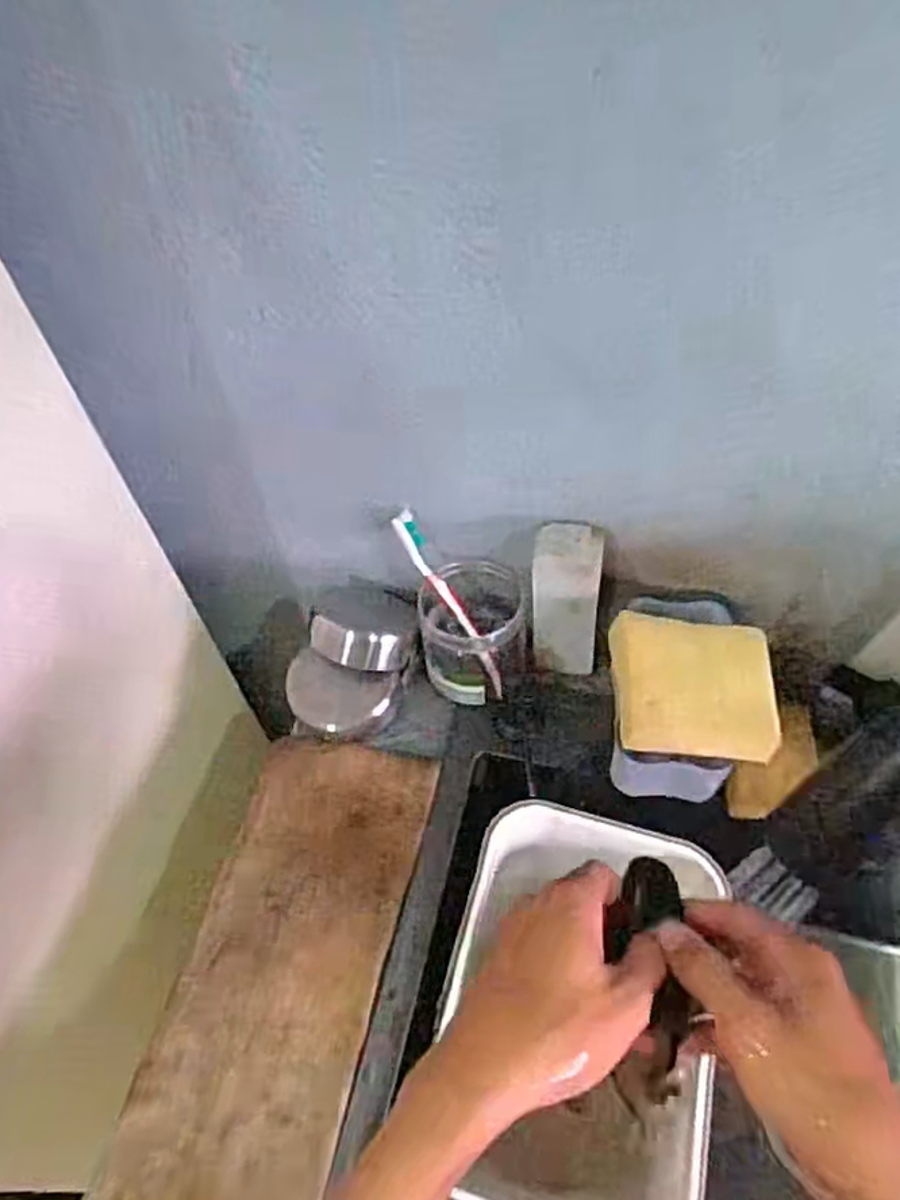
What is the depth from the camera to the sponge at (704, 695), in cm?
59.0
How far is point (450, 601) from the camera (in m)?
0.684
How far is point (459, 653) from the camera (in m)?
0.664
